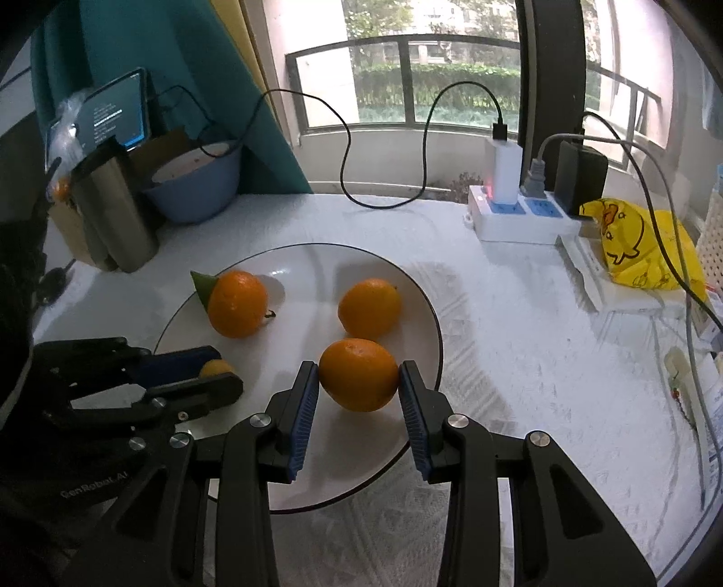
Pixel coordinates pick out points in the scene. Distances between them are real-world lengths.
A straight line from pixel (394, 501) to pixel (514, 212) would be 9.2 inches long.
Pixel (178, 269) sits 10.2 inches from the camera.
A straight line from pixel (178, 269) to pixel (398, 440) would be 10.9 inches long.
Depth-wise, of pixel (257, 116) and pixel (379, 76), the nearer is pixel (257, 116).
